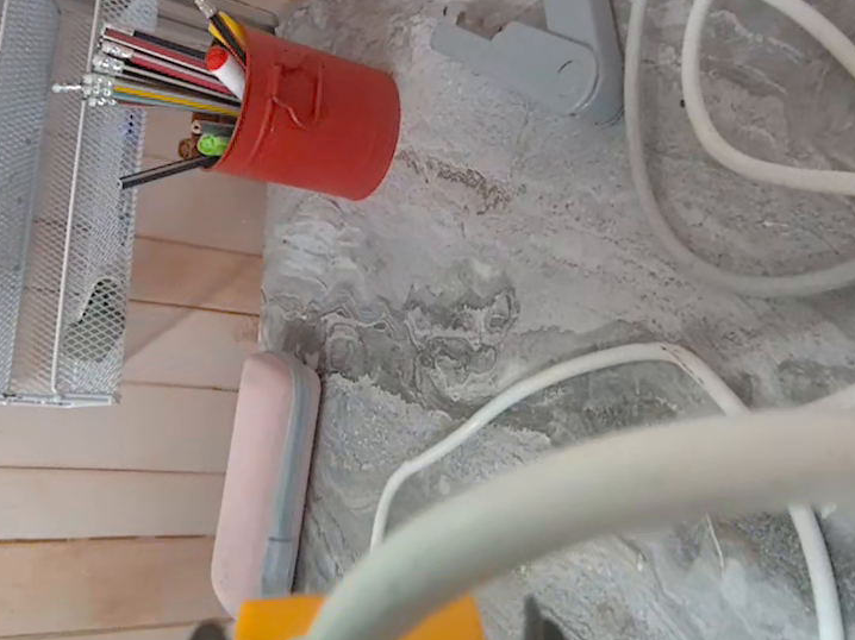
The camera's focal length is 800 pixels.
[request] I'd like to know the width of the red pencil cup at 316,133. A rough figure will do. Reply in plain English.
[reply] The span of the red pencil cup at 316,133 from edge to edge is 11 cm.
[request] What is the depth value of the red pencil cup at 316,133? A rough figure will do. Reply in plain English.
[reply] The distance from the camera to the red pencil cup at 316,133 is 52 cm.
